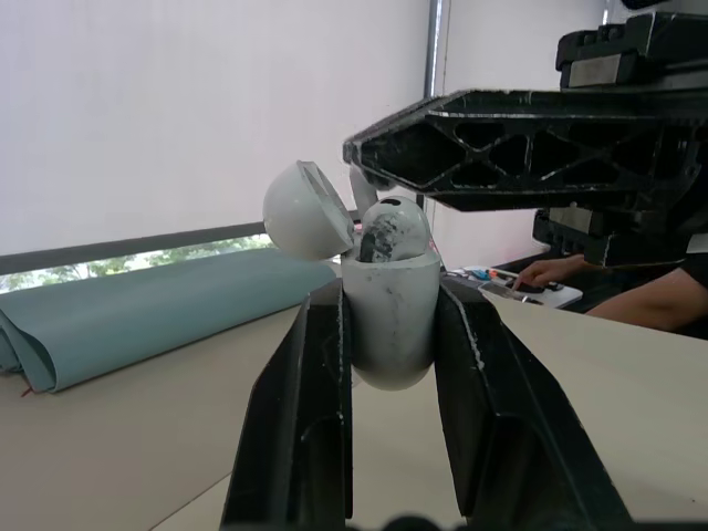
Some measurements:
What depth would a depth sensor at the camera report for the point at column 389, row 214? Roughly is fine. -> The camera is 8 cm from the point at column 389, row 214.
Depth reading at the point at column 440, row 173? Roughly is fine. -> Its depth is about 10 cm.
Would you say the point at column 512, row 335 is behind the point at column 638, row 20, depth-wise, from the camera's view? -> no
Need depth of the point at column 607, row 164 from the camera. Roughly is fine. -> Maybe 10 cm.
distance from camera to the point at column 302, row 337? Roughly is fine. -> Depth: 7 cm.
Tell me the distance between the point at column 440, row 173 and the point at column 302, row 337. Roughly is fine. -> That's roughly 5 cm.
